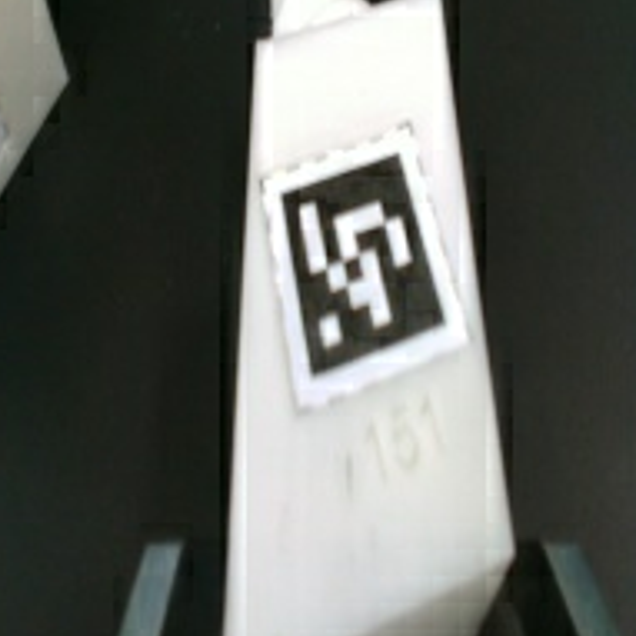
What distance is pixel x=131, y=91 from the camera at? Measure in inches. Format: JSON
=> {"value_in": 5.5}
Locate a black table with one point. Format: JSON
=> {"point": [604, 271]}
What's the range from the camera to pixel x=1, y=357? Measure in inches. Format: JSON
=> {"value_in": 4.5}
